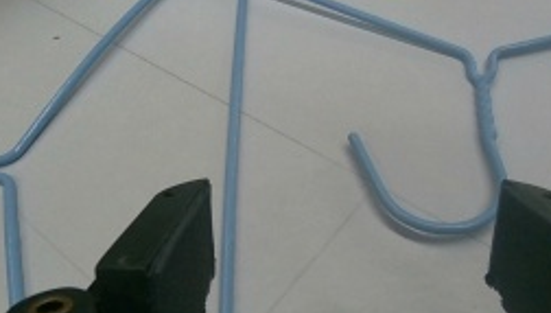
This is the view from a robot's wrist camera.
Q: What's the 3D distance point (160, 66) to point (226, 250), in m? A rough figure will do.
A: 0.11 meters
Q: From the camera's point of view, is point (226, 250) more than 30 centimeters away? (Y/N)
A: N
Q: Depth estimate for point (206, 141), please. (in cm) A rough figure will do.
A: 21 centimeters
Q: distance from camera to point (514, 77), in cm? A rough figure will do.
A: 21 centimeters
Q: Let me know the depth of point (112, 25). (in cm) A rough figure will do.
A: 27 centimeters
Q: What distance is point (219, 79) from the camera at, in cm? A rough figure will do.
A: 23 centimeters
